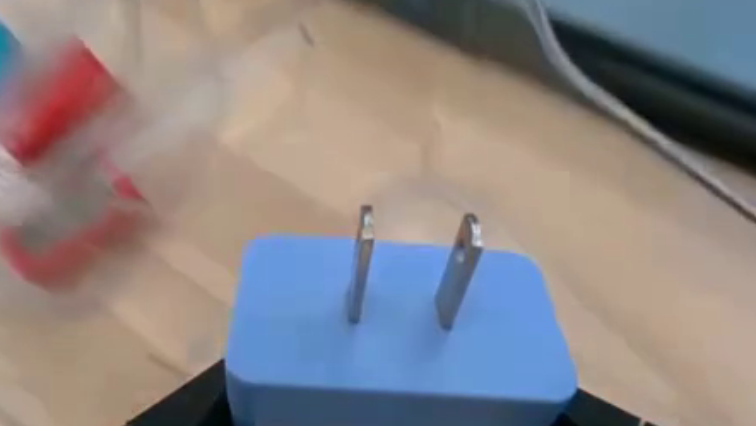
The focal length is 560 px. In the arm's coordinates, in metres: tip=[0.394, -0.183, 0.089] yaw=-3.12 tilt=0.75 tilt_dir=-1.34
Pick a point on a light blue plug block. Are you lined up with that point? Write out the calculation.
Light blue plug block: pixel (401, 390)
Going straight down, the gripper lands at: (374, 378)
Gap right in the picture ≈ 0.006 m
Gap up in the picture ≈ -0.009 m
Picture right, in the arm's axes = (cos(yaw), sin(yaw)) = (cos(-3.12), sin(-3.12)) = (-1.000, -0.022)
Picture up, in the arm's axes = (-sin(yaw), cos(yaw)) = (0.022, -1.000)
Move = gap right * picture right + gap up * picture up = 0.006 * (-1.000, -0.022) + (-0.009) * (0.022, -1.000) = (-0.006, 0.009) m
Goal = tip + move = (0.394, -0.183) + (-0.006, 0.009) = (0.388, -0.174) m
Distance to move = sqrt((-0.006)^2 + 0.009^2) = 0.011 m
Lined up (within 0.02 m)? 0.011 < 0.02, so yes
